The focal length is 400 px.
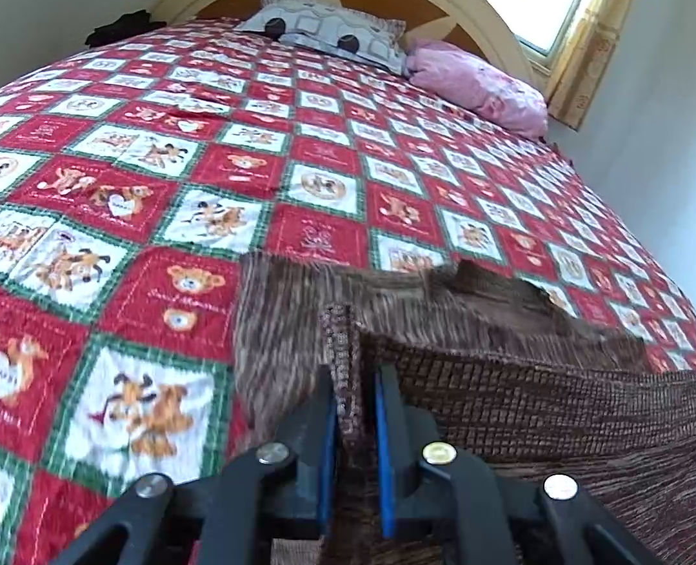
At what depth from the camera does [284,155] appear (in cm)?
45.1

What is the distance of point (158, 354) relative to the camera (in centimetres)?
21.3

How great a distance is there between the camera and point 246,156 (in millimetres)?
423

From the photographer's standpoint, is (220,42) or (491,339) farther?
(220,42)

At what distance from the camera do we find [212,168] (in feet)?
1.28

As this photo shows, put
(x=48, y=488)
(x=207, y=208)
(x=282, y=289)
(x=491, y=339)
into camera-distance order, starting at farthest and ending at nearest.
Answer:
(x=207, y=208) → (x=491, y=339) → (x=282, y=289) → (x=48, y=488)

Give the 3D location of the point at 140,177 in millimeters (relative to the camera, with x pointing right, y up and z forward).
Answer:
(-203, 101, 339)

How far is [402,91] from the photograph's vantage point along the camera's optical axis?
42.07 inches

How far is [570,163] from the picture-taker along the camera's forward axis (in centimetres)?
182.2

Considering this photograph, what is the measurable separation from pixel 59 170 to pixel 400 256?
35.3 centimetres

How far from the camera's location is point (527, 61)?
4.914 feet

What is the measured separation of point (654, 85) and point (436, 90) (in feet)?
5.08

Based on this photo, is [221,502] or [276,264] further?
[276,264]

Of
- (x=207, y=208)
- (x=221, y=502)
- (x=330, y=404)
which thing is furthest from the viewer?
(x=207, y=208)

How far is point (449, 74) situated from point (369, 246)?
1.17 m

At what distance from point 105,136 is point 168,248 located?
215 mm

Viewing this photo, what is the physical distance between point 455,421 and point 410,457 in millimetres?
73

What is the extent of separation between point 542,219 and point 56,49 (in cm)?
211.2

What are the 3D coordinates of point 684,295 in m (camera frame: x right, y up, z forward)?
(0.842, -0.037, 0.722)

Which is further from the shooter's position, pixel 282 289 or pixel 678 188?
pixel 678 188

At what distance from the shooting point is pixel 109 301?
8.90 inches

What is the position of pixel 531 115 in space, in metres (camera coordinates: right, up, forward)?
(0.687, 0.626, 1.277)

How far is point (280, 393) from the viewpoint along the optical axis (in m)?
0.20
